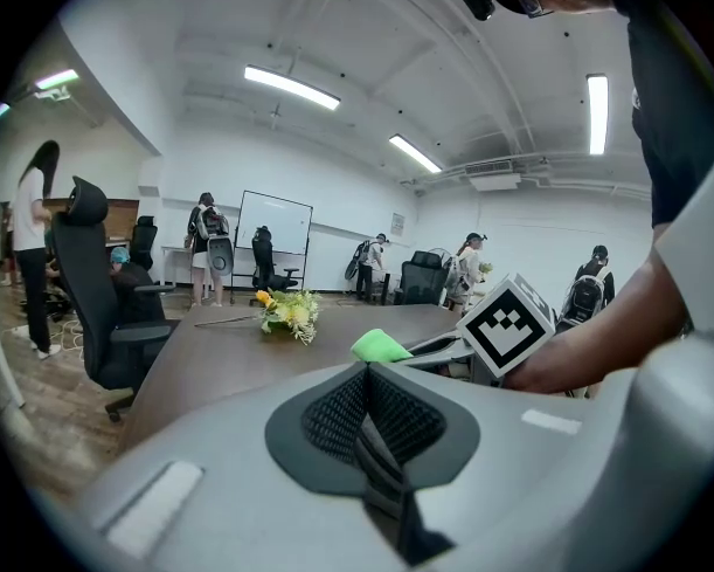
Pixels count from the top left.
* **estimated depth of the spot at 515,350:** 4 in.
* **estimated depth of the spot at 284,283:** 92 in.
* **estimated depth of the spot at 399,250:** 176 in.
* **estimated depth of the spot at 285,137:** 97 in.
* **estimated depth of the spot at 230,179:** 88 in.
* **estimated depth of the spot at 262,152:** 93 in.
